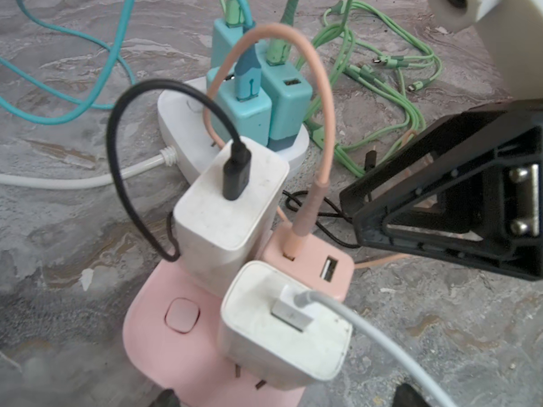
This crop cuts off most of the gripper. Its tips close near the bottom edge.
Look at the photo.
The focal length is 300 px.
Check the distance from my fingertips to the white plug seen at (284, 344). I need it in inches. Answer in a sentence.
The Euclidean distance from the gripper fingertips to the white plug seen at (284, 344) is 0.7 inches.
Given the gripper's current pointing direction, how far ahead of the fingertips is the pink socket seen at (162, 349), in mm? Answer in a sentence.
Ignoring sideways offset, the pink socket seen at (162, 349) is ahead of the fingertips along the tool axis by 47 millimeters.
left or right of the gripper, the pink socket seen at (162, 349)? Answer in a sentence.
Relative to the end effector, the pink socket seen at (162, 349) falls on the left.
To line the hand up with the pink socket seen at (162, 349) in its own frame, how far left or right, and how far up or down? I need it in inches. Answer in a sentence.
It's 2.3 inches to the left and 1.1 inches down in the gripper's frame.
